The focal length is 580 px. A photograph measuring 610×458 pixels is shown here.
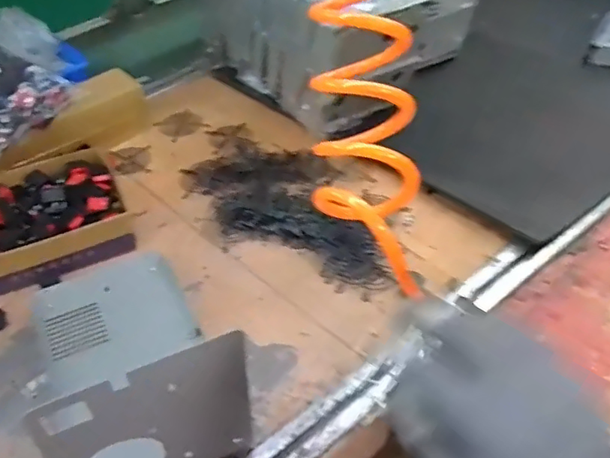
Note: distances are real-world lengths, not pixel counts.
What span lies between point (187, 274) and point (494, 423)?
0.454m

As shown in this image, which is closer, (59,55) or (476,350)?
(476,350)

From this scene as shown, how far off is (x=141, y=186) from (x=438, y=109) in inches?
17.93

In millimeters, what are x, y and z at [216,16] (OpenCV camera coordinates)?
(-167, -394, 1075)

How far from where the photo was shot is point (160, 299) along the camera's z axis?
0.633 metres

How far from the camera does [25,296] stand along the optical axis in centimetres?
63.7

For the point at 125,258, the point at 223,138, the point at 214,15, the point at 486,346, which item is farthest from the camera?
the point at 214,15

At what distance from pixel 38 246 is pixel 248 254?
248 mm

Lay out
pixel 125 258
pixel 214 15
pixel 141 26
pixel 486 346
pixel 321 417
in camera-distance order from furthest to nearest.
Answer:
pixel 141 26
pixel 214 15
pixel 125 258
pixel 321 417
pixel 486 346

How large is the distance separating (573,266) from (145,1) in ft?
3.371

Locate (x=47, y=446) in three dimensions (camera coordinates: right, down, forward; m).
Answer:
(-0.177, 0.150, 0.380)

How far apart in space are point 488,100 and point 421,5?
19.9 centimetres

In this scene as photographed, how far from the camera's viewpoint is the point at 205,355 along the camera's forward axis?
0.393m

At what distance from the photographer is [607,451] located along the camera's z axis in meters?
0.276

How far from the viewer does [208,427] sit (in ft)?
1.504

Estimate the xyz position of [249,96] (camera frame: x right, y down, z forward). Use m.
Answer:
(-0.096, -0.224, 0.986)

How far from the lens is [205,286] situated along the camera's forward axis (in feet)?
2.171

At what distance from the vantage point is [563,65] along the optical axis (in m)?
0.994

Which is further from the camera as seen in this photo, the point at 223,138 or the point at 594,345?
the point at 223,138

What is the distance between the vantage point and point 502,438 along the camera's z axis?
0.873ft

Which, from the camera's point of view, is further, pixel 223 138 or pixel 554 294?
pixel 223 138

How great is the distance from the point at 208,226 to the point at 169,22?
2.413 ft

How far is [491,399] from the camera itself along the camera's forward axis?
271 millimetres
